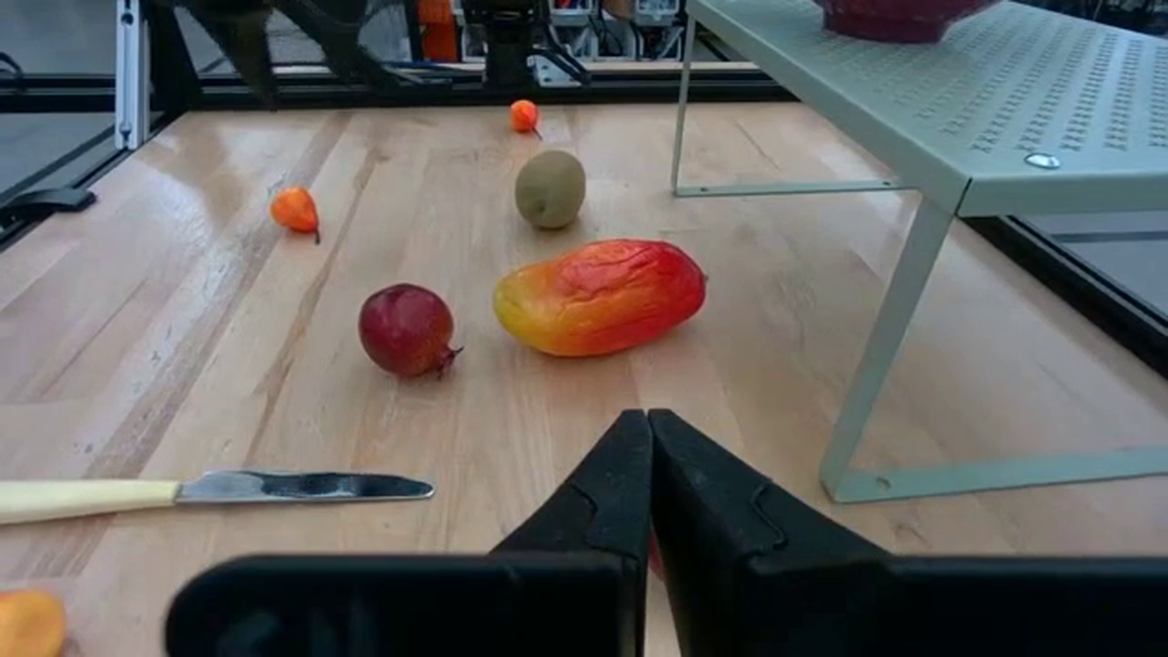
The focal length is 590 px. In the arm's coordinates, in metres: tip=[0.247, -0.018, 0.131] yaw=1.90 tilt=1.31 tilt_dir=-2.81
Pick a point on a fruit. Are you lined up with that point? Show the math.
Fruit: at (594, 302)
Going straight down, the gripper lands: below the picture
Offset right in the picture ≈ -0.008 m
Offset up in the picture ≈ 0.186 m
Picture right, in the arm's axes = (cos(yaw), sin(yaw)) = (cos(1.90), sin(1.90)) = (-0.323, 0.946)
Picture up, in the arm's axes = (-sin(yaw), cos(yaw)) = (-0.946, -0.323)
Move = offset right × picture right + offset up × picture up = -0.008 × (-0.323, 0.946) + 0.186 × (-0.946, -0.323) = (-0.173, -0.068) m
Target = tip + move = (0.247, -0.018) + (-0.173, -0.068) = (0.074, -0.086) m
Distance to move = √((-0.173)² + (-0.068)²) = 0.186 m
Lined up (within 0.02 m)? 0.186 ≥ 0.02, so no
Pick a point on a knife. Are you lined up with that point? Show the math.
Knife: at (33, 500)
Going straight down, the gripper lands: below the picture
Offset right in the picture ≈ -0.245 m
Offset up in the picture ≈ 0.077 m
Picture right, in the arm's axes = (cos(yaw), sin(yaw)) = (cos(1.90), sin(1.90)) = (-0.323, 0.946)
Picture up, in the arm's axes = (-sin(yaw), cos(yaw)) = (-0.946, -0.323)
Move = offset right × picture right + offset up × picture up = -0.245 × (-0.323, 0.946) + 0.077 × (-0.946, -0.323) = (0.006, -0.257) m
Target = tip + move = (0.247, -0.018) + (0.006, -0.257) = (0.253, -0.275) m
Distance to move = √(0.006² + (-0.257)²) = 0.257 m
Lined up (within 0.02 m)? 0.257 ≥ 0.02, so no
